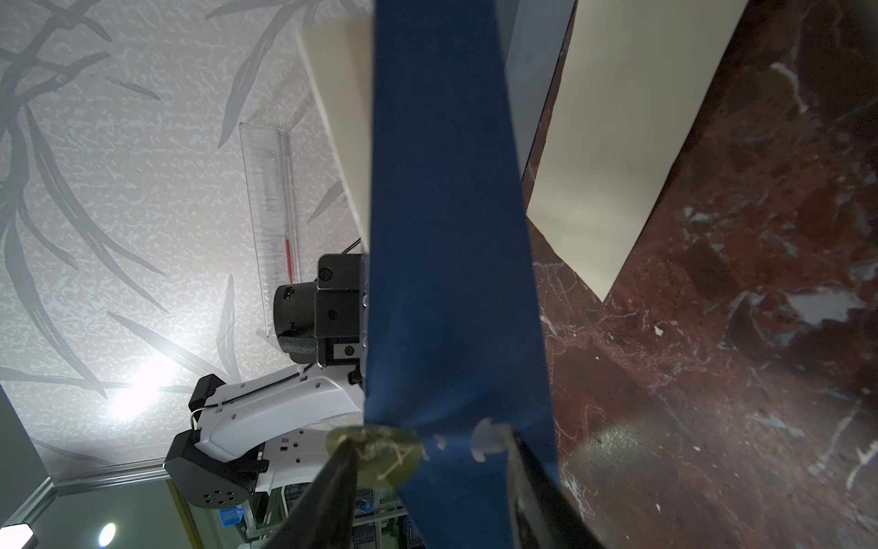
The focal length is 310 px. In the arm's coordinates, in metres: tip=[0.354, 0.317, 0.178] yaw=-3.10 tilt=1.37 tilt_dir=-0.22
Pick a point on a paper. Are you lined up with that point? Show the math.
Paper: at (645, 54)
Where the gripper would land, going straight down: (836, 392)
Error right in the picture ≈ -0.112 m
Error up in the picture ≈ 0.161 m
Picture right, in the arm's axes = (cos(yaw), sin(yaw)) = (cos(-3.10), sin(-3.10)) = (-0.999, -0.042)
Picture up, in the arm's axes = (-sin(yaw), cos(yaw)) = (0.042, -0.999)
Move = error right · picture right + error up · picture up = -0.112 · (-0.999, -0.042) + 0.161 · (0.042, -0.999) = (0.119, -0.156) m
New position = tip + move = (0.354, 0.317) + (0.119, -0.156) = (0.473, 0.161) m
Length of the move = √(0.119² + (-0.156)²) = 0.196 m
Lined up (within 0.02 m)? 0.196 ≥ 0.02, so no
